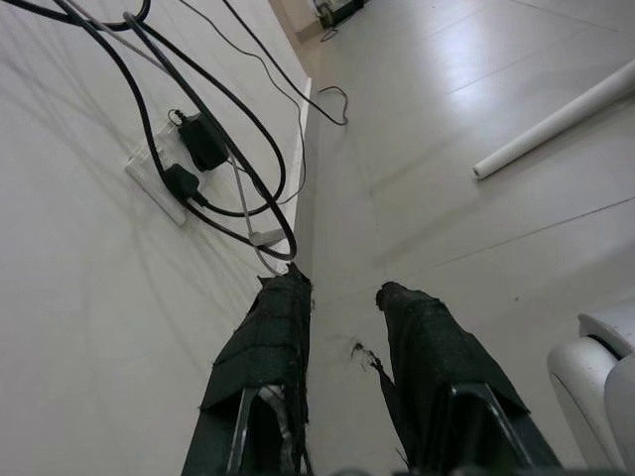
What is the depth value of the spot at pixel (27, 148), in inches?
I'd say 11.4 inches.
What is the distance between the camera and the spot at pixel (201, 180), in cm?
Depth: 48.6 centimetres.
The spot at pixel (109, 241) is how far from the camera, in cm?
I'd say 33.3 centimetres.
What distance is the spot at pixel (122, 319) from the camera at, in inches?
Looks like 12.3 inches.
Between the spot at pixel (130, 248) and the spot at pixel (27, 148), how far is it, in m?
Straight line: 0.106 metres.
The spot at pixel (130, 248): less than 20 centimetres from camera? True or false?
False
